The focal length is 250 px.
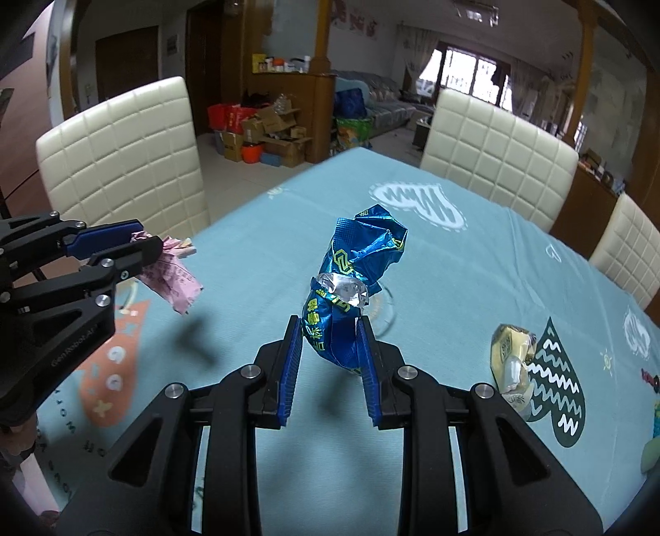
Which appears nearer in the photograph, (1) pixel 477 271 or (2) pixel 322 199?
(1) pixel 477 271

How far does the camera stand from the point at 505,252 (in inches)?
12.73

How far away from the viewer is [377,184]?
41.9 cm

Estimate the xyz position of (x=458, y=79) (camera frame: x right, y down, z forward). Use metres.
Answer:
(2.732, -3.896, 3.780)

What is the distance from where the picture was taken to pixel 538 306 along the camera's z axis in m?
0.251

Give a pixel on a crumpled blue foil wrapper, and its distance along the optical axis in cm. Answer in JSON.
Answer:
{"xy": [351, 268], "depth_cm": 11.7}

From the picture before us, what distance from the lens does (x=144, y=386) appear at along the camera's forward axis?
0.499 feet

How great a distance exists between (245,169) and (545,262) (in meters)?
2.259

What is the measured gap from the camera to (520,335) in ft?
0.549

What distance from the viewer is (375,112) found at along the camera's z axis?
2.754 metres

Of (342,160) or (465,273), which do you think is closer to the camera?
(465,273)

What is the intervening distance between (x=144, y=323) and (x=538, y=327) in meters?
0.439

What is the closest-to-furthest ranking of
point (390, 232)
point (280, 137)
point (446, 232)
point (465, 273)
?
point (390, 232) → point (465, 273) → point (446, 232) → point (280, 137)

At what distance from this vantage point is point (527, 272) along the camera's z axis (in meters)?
0.296

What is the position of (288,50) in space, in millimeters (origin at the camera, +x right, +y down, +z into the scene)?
(-406, -2161, 1867)

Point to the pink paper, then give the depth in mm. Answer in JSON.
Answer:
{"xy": [175, 280], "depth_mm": 137}

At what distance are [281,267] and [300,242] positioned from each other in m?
0.045

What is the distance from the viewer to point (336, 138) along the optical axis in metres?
2.378

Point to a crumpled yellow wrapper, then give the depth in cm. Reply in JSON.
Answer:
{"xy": [509, 354], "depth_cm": 16.7}

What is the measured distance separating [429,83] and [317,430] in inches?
240.25
